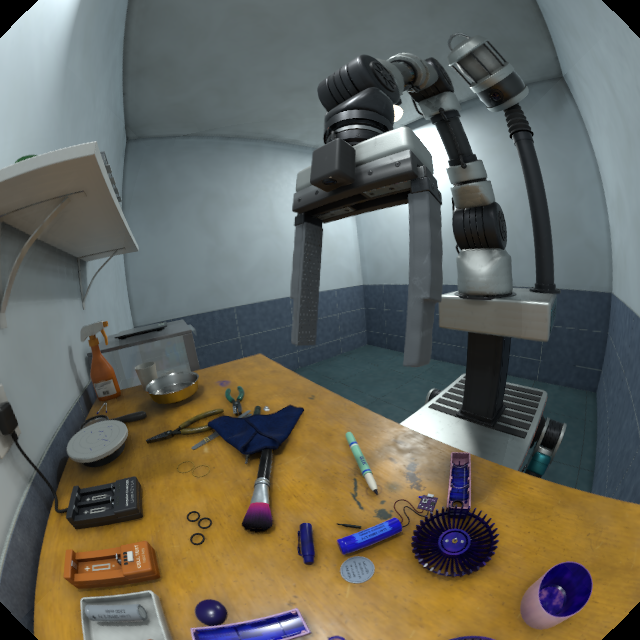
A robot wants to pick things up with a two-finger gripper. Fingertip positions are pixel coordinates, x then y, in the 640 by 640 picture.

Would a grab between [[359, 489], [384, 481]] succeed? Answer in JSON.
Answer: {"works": false, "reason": "off_balance"}

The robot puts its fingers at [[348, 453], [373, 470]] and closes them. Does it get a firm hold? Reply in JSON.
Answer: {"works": false, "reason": "slips"}

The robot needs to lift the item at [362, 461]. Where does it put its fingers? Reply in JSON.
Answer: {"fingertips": [[348, 465], [372, 459]]}

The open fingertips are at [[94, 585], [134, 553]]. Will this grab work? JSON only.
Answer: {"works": false, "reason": "too_narrow"}

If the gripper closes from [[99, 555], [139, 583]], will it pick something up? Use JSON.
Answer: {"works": false, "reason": "too_narrow"}

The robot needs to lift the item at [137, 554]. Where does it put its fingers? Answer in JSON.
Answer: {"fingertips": [[114, 595], [115, 546]]}

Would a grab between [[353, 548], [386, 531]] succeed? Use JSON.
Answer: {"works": false, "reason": "too_narrow"}

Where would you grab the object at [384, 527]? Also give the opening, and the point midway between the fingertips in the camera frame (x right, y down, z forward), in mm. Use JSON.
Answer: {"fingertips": [[362, 527], [378, 553]], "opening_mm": 39, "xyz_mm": [51, 221, 188]}

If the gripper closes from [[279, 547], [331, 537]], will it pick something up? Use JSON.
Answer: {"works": true}

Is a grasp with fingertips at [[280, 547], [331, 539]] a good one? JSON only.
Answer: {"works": true}

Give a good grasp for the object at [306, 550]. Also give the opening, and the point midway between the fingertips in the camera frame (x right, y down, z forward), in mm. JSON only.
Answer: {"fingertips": [[286, 546], [325, 543]], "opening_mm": 40, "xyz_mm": [-15, 229, 189]}

